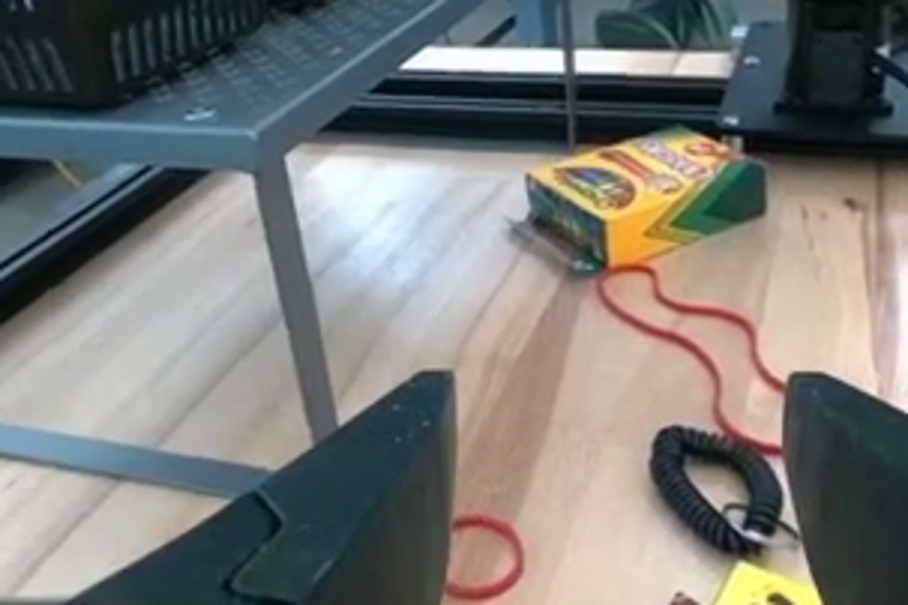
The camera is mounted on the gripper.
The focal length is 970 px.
[request] How long is the yellow-and-green crayon box near (633, 199) from one end to the other?
A: 68 mm B: 42 mm C: 112 mm
[reply] C
[request] How far should the jaws open to grab the black coil?
A: 27 mm B: 91 mm C: 165 mm D: 50 mm
[reply] D
[request] How far away from the viewer does the black coil sit?
A: 178 mm B: 52 mm C: 96 mm D: 329 mm
[reply] D
